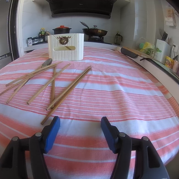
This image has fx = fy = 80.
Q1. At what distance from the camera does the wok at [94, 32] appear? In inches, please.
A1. 32.3 in

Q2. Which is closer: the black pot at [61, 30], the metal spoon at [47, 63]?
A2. the metal spoon

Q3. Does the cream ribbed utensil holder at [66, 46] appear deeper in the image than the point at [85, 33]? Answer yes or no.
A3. no

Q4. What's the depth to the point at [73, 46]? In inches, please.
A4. 12.5 in

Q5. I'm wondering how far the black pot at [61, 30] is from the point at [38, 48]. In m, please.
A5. 0.370 m

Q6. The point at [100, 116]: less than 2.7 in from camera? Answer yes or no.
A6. no

